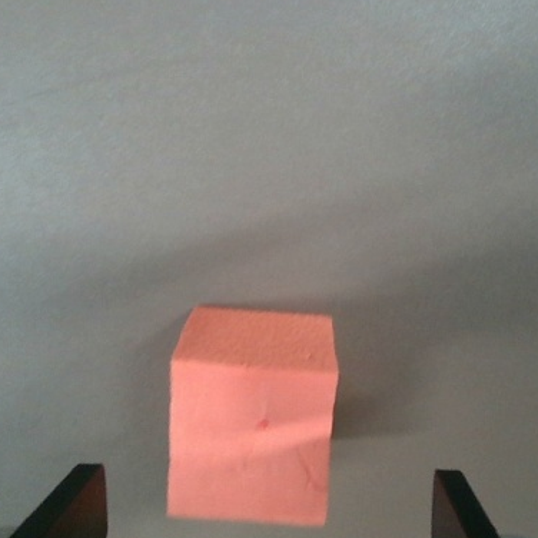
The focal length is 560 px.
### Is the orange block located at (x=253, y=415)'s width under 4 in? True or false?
True

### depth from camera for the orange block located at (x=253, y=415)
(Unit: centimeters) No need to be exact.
19 cm

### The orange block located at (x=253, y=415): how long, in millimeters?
82 mm

